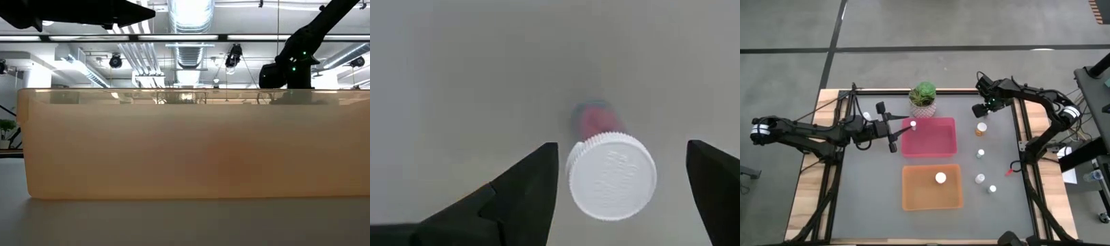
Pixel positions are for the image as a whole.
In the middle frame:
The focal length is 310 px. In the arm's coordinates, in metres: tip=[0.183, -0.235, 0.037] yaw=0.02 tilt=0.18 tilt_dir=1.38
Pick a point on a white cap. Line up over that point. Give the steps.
White cap: at (611, 177)
Going straight down, the gripper lands at: (629, 156)
Gap right in the picture ≈ -0.007 m
Gap up in the picture ≈ -0.001 m
Picture right, in the arm's axes = (cos(yaw), sin(yaw)) = (cos(0.02), sin(0.02)) = (1.000, 0.020)
Picture up, in the arm's axes = (-sin(yaw), cos(yaw)) = (-0.020, 1.000)
Move = gap right × picture right + gap up × picture up = -0.007 × (1.000, 0.020) + (-0.001) × (-0.020, 1.000) = (-0.007, -0.001) m
New position = tip + move = (0.183, -0.235) + (-0.007, -0.001) = (0.176, -0.236) m
Distance to move = √((-0.007)² + (-0.001)²) = 0.007 m
Lined up already (within 0.02 m)? 0.007 < 0.02, so yes
